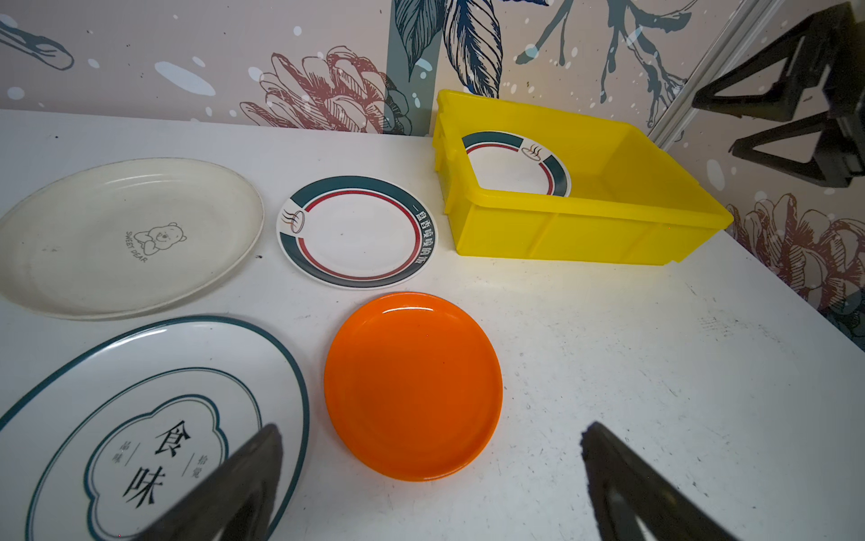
In this image, the smooth yellow plastic bin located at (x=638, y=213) sits on the gripper's right.
The fingertips would come level with the orange plate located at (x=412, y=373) after a forward move of 5.6 inches.
With respect to the gripper tips, the lateral displacement of the orange plate is 0.5 inches left.
Looking down the gripper's axis, the fingertips are behind the smooth yellow plastic bin by 10.8 inches.
